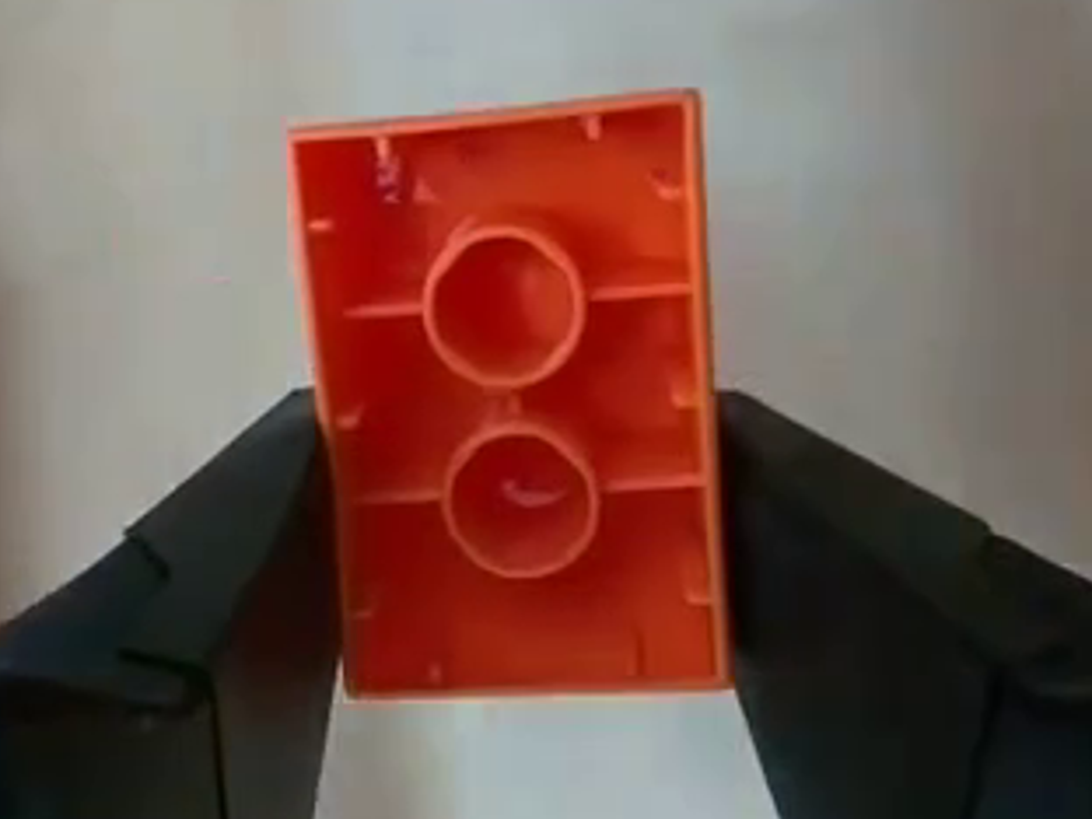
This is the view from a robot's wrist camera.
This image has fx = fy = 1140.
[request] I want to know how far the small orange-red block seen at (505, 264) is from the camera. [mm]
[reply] 92 mm.
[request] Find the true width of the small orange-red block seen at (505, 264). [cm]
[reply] 3.2 cm.
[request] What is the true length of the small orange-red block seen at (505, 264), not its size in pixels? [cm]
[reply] 4.7 cm.
